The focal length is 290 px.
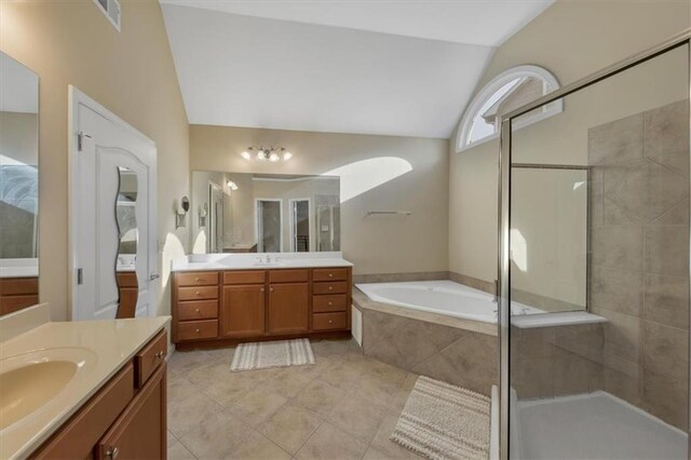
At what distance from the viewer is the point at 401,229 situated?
3881 millimetres

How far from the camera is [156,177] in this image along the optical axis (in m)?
2.40

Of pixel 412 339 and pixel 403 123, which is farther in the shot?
pixel 403 123

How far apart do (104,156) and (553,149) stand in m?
3.17

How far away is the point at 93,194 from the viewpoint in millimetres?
1620

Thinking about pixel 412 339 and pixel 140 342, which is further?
pixel 412 339

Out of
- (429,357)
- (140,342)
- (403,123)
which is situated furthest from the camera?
(403,123)

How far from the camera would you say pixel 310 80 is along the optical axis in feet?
10.3

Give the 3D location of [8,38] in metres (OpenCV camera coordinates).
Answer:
(-1.28, -0.73, 1.11)

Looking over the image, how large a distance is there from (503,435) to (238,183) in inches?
132

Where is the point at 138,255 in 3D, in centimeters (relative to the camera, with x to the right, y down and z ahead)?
(-149, 18, 212)

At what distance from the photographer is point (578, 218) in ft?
6.90

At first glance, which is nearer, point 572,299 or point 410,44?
point 572,299

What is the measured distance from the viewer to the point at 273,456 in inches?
64.1

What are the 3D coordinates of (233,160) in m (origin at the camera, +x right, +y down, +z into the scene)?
(-1.35, -0.84, 3.54)

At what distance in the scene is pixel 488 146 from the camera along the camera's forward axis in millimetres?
3211

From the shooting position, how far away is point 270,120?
11.4 ft

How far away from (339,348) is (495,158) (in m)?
2.59

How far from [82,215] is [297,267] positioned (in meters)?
1.88

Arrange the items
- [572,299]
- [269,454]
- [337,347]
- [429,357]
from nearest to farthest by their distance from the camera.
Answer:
[269,454] < [572,299] < [429,357] < [337,347]

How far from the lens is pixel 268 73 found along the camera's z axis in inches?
120

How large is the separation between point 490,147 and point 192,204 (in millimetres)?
3437

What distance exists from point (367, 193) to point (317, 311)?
161 cm
